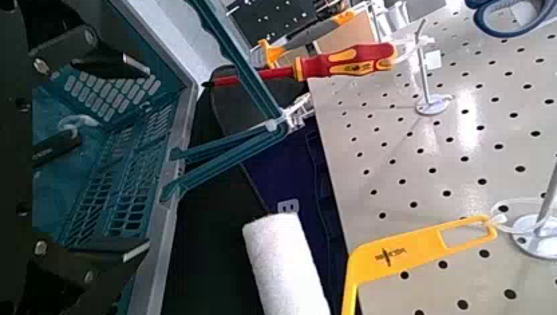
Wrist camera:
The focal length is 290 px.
The camera sees the point at (166, 213) at a depth of 0.226m.
Going straight from the crate at pixel (135, 130) to the point at (401, 178) covers 0.311m.
The depth of the crate at pixel (135, 130) is 0.358m.
A string stretched from the point at (259, 99) to the point at (344, 188) would measure 0.155m.
Taking depth into account, the point at (544, 126) and the point at (174, 67) are 0.378m apart.
From the lens, the point at (174, 67) is about 0.349m away.
From the point at (166, 213) to the point at (443, 264) it is 0.217m.
The camera depth at the point at (401, 178) is 0.283m.
